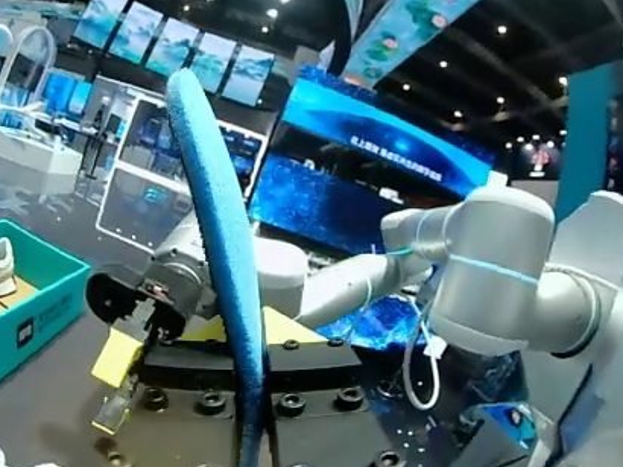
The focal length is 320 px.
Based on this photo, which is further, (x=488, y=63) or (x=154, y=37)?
(x=154, y=37)

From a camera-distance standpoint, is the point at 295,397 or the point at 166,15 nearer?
the point at 295,397

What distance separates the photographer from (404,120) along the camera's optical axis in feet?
7.554

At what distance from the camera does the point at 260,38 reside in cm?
599.0

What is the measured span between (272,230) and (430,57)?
5.017 meters

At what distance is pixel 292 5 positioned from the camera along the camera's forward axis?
4.718 m

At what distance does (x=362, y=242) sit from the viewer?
252.6 cm

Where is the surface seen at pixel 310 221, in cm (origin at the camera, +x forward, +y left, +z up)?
(244.6, 0.6, 9.2)

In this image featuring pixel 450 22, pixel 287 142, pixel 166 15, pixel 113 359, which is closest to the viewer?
pixel 113 359

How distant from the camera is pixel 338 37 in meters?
5.253

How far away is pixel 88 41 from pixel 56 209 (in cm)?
427.6

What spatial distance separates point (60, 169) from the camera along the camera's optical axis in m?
3.950

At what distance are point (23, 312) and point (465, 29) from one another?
6.005 m

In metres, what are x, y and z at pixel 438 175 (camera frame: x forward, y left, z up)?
(2.433, -1.034, 0.434)

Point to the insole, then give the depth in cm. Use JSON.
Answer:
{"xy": [225, 241], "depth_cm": 7.3}

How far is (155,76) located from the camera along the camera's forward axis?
5597mm

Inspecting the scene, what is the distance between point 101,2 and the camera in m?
4.523

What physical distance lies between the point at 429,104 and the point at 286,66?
10.939 feet
